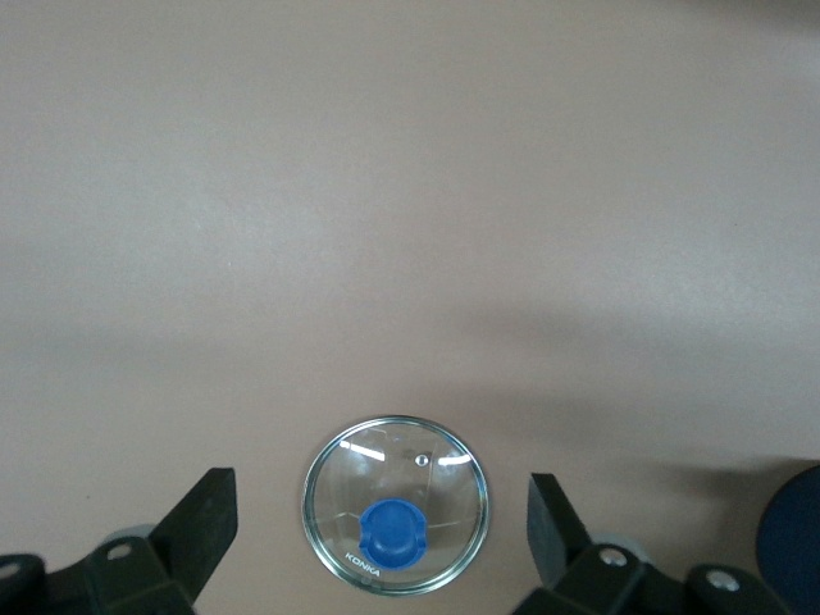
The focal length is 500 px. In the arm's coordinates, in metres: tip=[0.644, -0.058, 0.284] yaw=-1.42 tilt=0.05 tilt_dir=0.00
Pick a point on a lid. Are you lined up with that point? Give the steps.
Lid: pixel (396, 504)
Where the gripper would land: (401, 370)
Error right in the picture ≈ -0.005 m
Error up in the picture ≈ -0.104 m
Picture right, in the arm's axes = (cos(yaw), sin(yaw)) = (cos(-1.42), sin(-1.42)) = (0.150, -0.989)
Picture up, in the arm's axes = (-sin(yaw), cos(yaw)) = (0.989, 0.150)
Move = error right × picture right + error up × picture up = -0.005 × (0.150, -0.989) + (-0.104) × (0.989, 0.150) = (-0.104, -0.011) m
Target = tip + move = (0.644, -0.058) + (-0.104, -0.011) = (0.540, -0.069) m
Distance to move = √((-0.104)² + (-0.011)²) = 0.105 m
Lined up (within 0.02 m)? 0.105 ≥ 0.02, so no
